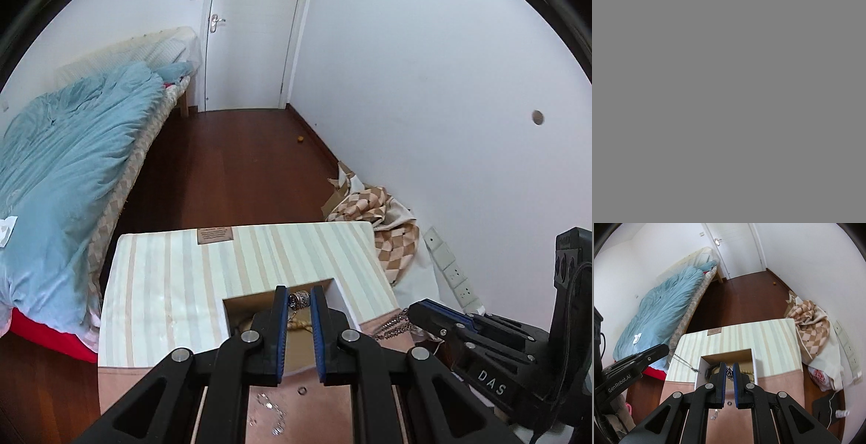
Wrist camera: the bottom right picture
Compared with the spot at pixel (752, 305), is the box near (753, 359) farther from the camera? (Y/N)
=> N.
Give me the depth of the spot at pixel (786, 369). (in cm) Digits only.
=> 28.7
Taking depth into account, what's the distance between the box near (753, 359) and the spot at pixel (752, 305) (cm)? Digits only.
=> 112.7
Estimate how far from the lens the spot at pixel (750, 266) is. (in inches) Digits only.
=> 73.3
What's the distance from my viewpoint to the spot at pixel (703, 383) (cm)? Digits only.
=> 31.6
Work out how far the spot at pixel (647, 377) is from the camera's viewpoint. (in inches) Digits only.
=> 42.2
